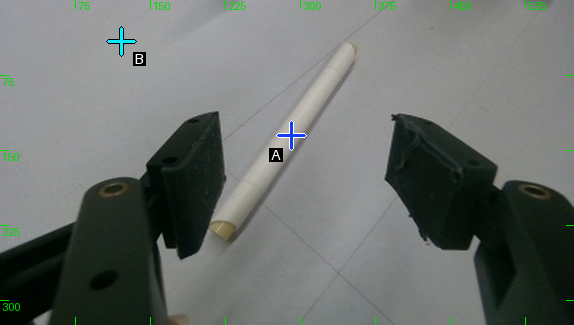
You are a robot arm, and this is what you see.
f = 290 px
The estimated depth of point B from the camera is 7.7 inches.
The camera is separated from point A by 6.4 inches.
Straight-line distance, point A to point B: 5.3 inches.
